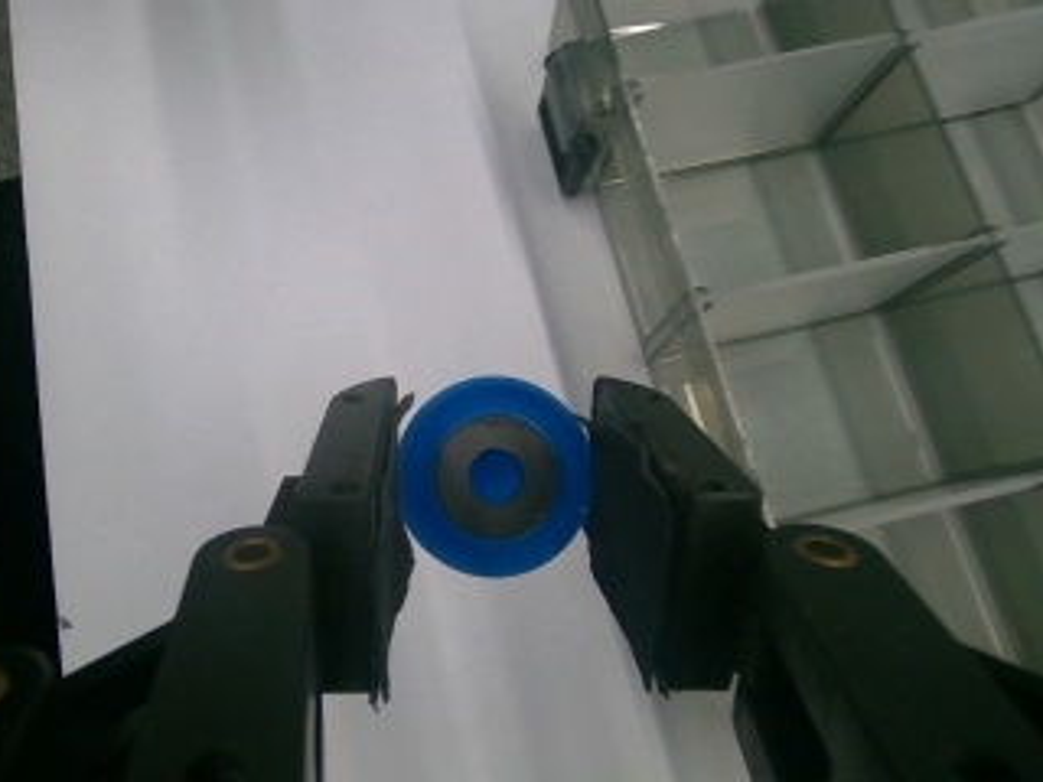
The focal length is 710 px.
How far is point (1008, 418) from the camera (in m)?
0.148
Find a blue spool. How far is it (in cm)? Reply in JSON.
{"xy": [493, 448], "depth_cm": 9.1}
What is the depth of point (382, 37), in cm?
20.2
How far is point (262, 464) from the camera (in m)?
0.172
